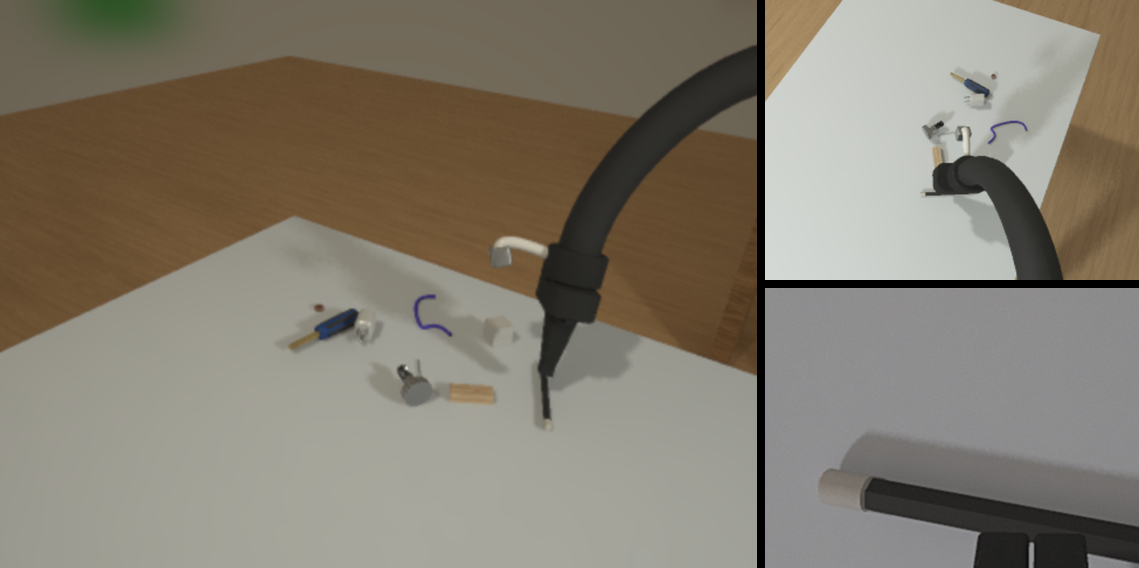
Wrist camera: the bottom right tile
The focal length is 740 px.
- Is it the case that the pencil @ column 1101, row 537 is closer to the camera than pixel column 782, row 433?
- Yes.
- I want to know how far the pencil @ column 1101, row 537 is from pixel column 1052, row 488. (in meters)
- 0.018 m.
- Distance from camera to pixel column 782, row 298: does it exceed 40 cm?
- No.
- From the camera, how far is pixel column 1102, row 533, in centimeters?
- 16.7 cm.
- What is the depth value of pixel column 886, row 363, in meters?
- 0.188 m.
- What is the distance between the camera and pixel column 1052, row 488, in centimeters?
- 17.8 cm.
